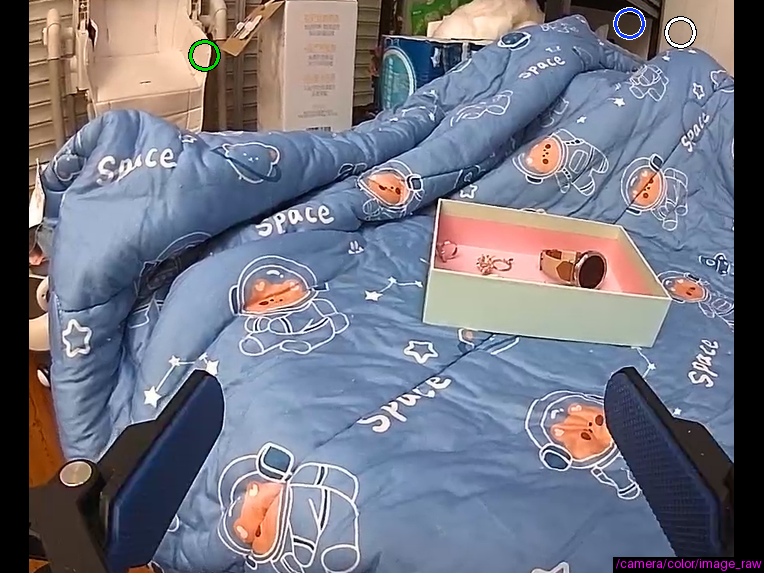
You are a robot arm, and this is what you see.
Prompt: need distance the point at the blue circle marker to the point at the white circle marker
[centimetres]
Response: about 18.3 cm

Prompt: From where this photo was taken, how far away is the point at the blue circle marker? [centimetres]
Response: about 126.1 cm

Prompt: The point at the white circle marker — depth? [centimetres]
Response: about 115.5 cm

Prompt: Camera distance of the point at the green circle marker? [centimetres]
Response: about 113.7 cm

